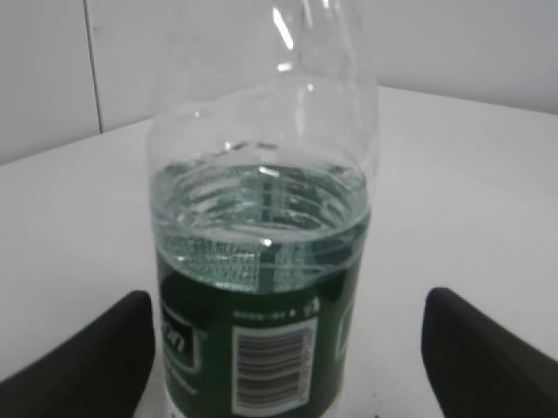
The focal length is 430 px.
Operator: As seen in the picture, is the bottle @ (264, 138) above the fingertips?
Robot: yes
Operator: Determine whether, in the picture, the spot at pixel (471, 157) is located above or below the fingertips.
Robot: above
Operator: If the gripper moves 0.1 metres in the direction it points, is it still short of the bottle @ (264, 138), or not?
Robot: yes
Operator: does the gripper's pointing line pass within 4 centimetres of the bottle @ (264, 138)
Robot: yes
